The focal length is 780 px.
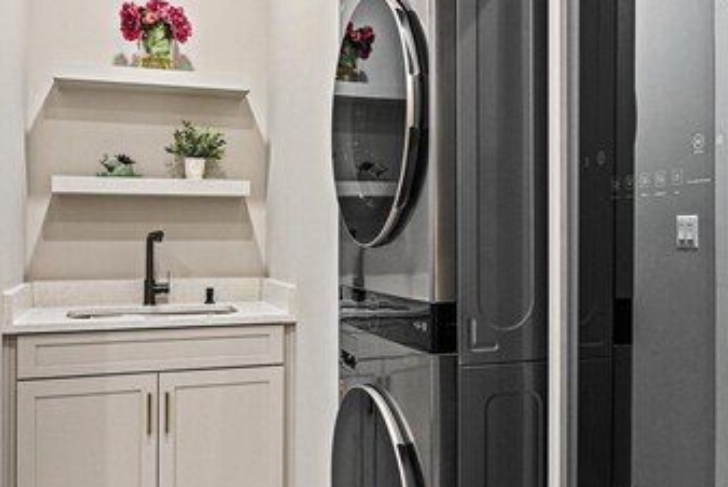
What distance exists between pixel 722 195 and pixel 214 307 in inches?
103

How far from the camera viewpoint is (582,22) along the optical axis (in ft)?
4.59

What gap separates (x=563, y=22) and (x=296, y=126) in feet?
5.37

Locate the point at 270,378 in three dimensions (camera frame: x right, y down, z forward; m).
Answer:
(-0.36, 0.53, 3.06)

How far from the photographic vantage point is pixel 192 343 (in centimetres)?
297

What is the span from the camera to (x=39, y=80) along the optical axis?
3.37m

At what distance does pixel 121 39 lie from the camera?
3.50m

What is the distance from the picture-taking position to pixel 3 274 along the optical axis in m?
2.64

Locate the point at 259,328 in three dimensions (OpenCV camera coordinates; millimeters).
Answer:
(-401, 331, 3037)

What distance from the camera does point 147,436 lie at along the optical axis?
2916mm

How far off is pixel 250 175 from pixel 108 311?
0.87 m

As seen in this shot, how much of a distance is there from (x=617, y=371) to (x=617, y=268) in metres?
0.18

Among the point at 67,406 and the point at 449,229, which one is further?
the point at 67,406

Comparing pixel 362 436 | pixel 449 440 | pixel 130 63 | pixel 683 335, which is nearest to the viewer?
pixel 683 335

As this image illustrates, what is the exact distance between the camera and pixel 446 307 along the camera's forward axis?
4.87ft

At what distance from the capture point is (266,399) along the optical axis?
3060 mm

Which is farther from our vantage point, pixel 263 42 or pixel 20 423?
pixel 263 42

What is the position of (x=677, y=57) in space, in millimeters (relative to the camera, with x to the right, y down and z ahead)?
(478, -283, 1163)

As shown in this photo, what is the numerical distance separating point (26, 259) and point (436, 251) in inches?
93.7

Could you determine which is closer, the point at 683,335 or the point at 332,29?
the point at 683,335

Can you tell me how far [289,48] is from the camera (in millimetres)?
3107

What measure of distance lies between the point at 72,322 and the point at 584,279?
6.89 feet

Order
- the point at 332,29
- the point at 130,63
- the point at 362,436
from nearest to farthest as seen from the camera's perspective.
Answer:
the point at 362,436
the point at 332,29
the point at 130,63
